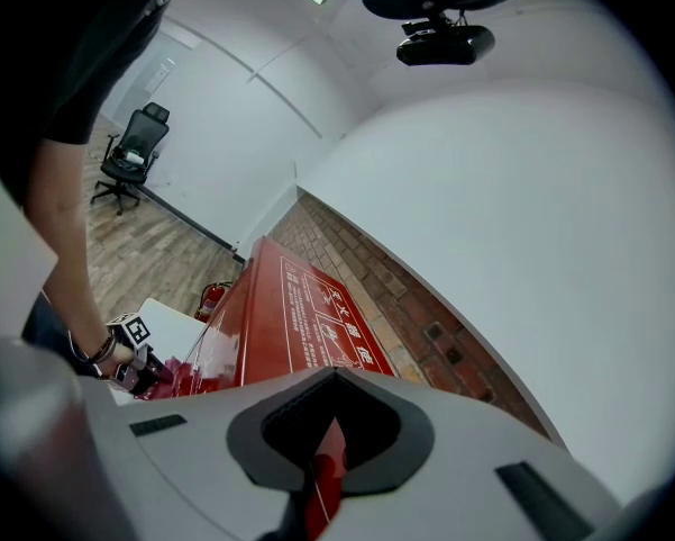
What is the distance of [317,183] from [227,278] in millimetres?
1602

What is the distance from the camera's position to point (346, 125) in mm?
2082

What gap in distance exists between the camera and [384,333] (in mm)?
480

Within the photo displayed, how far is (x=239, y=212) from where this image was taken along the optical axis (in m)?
2.188

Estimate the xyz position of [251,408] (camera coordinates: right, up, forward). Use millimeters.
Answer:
(-35, -55, 52)

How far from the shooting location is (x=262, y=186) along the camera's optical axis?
214.1cm

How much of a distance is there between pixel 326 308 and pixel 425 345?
33.2cm

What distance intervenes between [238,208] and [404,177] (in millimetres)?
2337

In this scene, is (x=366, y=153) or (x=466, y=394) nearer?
(x=466, y=394)

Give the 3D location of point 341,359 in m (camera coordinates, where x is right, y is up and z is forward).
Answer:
(0.004, -0.083, 0.147)

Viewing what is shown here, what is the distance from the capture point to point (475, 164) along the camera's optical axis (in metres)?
0.397

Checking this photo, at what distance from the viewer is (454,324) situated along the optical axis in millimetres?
366

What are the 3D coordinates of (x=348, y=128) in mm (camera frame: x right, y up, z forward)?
(166, 2071, 2113)

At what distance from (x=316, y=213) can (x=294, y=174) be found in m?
1.210

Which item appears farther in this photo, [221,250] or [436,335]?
[221,250]

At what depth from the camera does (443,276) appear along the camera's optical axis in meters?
0.315

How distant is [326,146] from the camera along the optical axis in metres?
2.161

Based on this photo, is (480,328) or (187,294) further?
(187,294)

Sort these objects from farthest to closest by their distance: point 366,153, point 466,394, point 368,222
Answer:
1. point 366,153
2. point 368,222
3. point 466,394

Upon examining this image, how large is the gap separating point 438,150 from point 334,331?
78.4 cm

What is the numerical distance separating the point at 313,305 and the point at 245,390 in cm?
13.4

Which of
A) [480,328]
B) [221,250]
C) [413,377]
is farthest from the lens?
[221,250]

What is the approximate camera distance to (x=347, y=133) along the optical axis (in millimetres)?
2136
